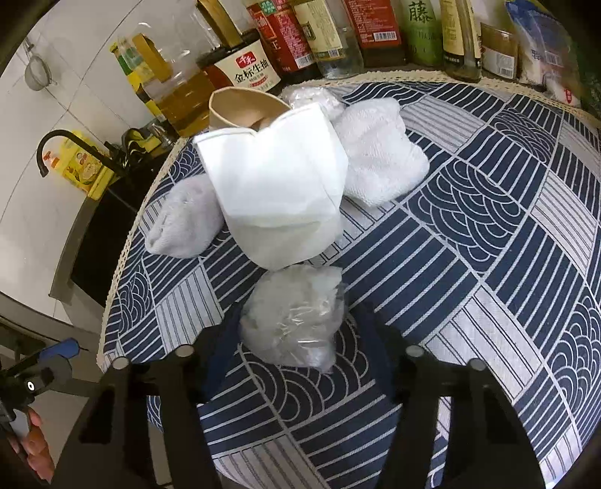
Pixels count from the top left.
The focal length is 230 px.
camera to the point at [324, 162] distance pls Roughly 0.112 meters
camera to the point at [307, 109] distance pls Roughly 0.115 meters
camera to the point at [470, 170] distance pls Roughly 0.131 meters
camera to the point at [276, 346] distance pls Roughly 0.108 meters
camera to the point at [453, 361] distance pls Roughly 0.093 meters
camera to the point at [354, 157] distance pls Roughly 0.122 meters
